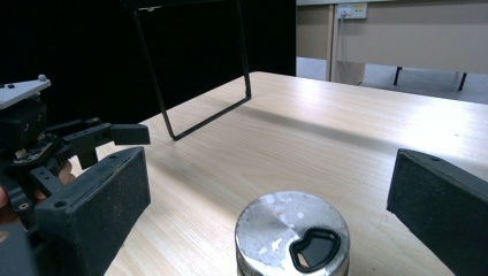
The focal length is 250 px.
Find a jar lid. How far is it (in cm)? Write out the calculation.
Pixel: (292, 231)
Edge pixels: (235, 233), (349, 233)
Size in the image = 349 − 235 = 114 px
True size ≈ 5.3 cm
Depth = focal length × true size / size in the image = 250 × 5.3 / 114 = 11.6 cm
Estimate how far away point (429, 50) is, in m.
1.33
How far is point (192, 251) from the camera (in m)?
0.24
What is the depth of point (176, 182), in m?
0.33
